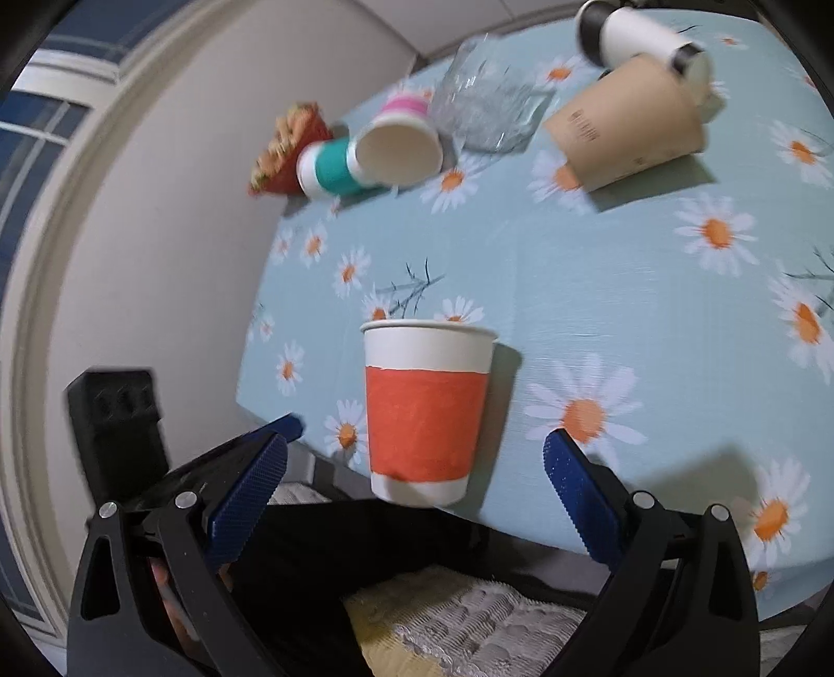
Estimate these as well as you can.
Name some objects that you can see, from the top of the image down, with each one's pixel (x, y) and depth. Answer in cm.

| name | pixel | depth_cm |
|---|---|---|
| pink and white cup | [401, 146] | 23.0 |
| teal and white cup | [331, 169] | 28.5 |
| orange and white cup | [427, 381] | 14.6 |

